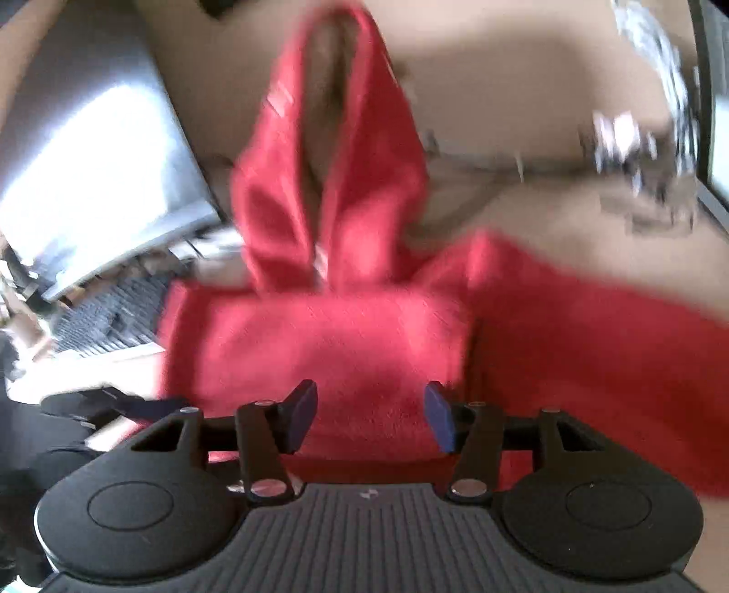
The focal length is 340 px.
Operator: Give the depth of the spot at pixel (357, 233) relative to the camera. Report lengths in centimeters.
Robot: 23.0 cm
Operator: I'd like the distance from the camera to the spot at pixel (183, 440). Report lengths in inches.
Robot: 2.5 in
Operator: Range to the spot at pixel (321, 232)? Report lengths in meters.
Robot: 0.244 m
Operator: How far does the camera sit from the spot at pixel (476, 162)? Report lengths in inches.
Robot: 12.0 in
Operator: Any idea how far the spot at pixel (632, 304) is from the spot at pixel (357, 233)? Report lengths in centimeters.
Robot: 18.6 cm
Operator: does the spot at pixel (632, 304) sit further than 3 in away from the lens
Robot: yes
